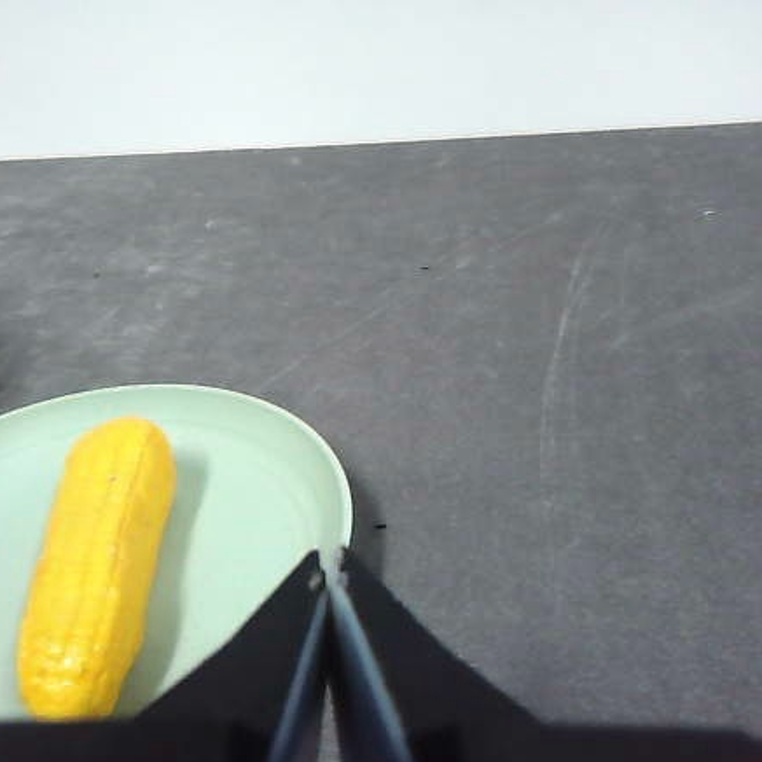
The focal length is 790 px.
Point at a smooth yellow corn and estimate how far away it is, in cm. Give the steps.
Location: (81, 638)
Edges: (41, 556), (150, 582)
Apparent size = √((150 − 41)² + (582 − 556)²) = 112 px
Actual size ≈ 3.6 cm
Depth = focal length × actual size ÷ apparent size = 790 × 3.6 ÷ 112 = 25.4 cm
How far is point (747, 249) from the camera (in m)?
0.49
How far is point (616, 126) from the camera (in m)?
0.71
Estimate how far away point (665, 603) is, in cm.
26.8
